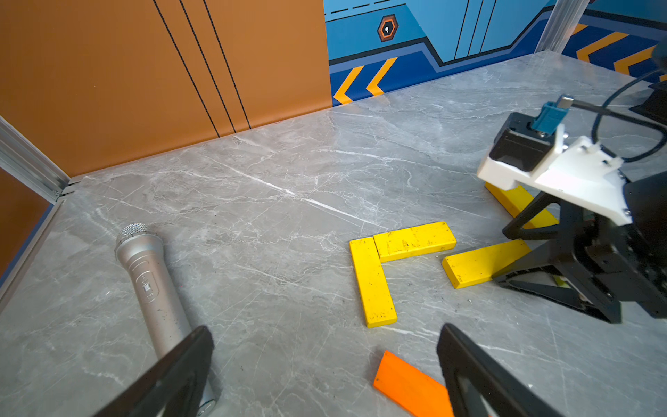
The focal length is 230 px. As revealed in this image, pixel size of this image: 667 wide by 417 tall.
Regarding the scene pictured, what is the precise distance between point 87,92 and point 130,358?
445 mm

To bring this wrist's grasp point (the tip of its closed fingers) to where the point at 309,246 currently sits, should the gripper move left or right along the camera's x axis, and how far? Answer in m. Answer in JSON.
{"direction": "left", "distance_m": 0.023}

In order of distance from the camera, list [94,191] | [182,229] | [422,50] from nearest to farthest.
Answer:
1. [182,229]
2. [94,191]
3. [422,50]

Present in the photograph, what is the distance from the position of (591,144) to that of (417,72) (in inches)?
19.62

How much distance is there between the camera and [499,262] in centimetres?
24.8

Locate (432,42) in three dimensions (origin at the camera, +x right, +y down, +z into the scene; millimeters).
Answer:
(247, -351, 545)

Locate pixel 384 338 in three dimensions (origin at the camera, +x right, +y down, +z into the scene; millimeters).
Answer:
(56, 123, 228)

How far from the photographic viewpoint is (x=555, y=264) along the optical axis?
18.0cm

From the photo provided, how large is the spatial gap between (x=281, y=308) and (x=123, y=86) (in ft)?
1.577

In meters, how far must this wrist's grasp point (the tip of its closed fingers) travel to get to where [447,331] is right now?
0.047

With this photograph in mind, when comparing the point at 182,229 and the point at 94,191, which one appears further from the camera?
the point at 94,191

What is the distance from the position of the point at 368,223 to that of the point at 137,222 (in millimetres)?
356

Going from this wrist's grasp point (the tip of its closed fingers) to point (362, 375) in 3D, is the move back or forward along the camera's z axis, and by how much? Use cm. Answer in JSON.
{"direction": "forward", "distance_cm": 11.6}

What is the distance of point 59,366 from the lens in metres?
0.245

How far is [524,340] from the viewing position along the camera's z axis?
0.214 m

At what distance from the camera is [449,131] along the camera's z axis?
0.427 meters

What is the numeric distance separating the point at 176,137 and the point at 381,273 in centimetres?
51.2

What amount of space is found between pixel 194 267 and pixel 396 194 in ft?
0.960

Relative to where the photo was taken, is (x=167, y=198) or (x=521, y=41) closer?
(x=167, y=198)

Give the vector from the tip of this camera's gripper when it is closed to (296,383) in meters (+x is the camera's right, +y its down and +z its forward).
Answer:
(-0.028, 0.103, 0.118)

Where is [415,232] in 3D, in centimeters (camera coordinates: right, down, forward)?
(10.7, 3.2, 28.1)

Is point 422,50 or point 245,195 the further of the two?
point 422,50

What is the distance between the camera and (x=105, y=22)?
372 millimetres

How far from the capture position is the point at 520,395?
0.062m

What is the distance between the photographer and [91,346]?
0.837 feet

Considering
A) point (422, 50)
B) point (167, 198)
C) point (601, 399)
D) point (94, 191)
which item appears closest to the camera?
point (601, 399)

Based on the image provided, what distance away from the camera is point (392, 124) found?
1.512ft
